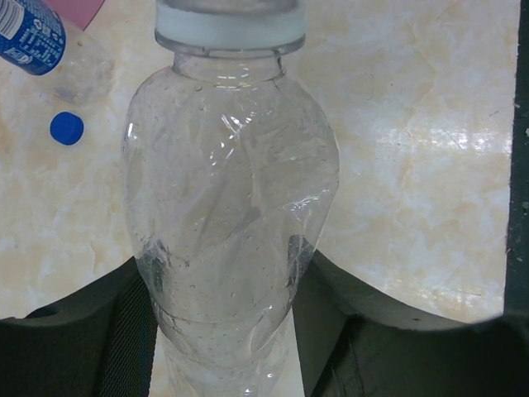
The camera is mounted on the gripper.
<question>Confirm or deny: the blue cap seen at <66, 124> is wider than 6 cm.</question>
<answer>No</answer>
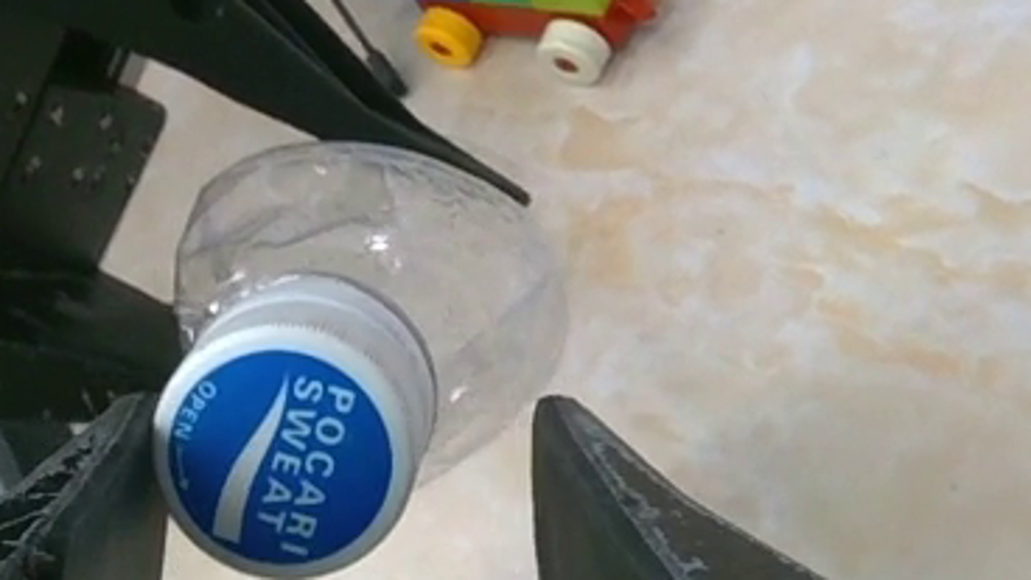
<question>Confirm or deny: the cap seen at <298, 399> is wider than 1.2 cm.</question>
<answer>Yes</answer>
